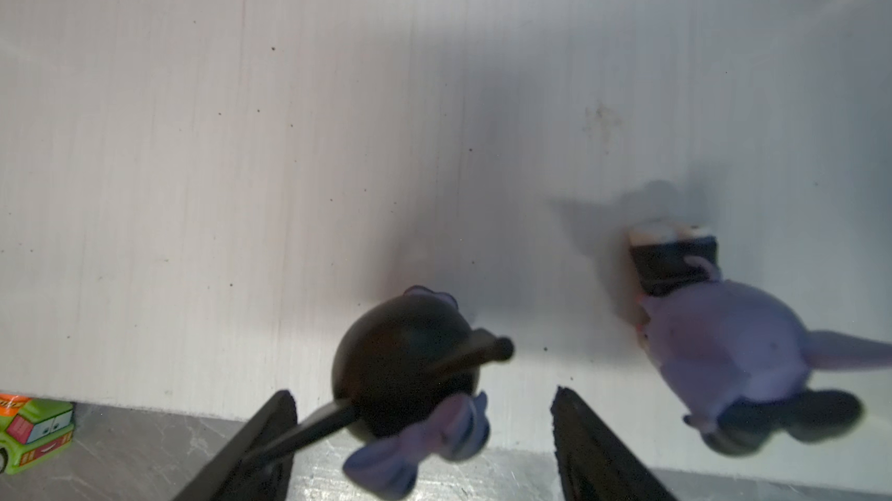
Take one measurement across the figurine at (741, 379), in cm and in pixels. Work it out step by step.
Real span ≈ 3.8 cm
Edges: (708, 445), (781, 301)
Span in the image = sqrt((781 - 708)^2 + (445 - 301)^2) = 161 px
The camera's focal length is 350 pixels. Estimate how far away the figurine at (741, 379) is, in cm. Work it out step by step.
Distance from the camera = focal length * real span / span in the image = 350 * 3.8 / 161 = 8.3 cm
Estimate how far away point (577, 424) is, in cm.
8.1
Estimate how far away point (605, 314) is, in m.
0.122
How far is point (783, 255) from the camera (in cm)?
11.7
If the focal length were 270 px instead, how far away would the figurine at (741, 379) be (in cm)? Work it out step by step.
Distance from the camera = focal length * real span / span in the image = 270 * 3.8 / 161 = 6.4 cm
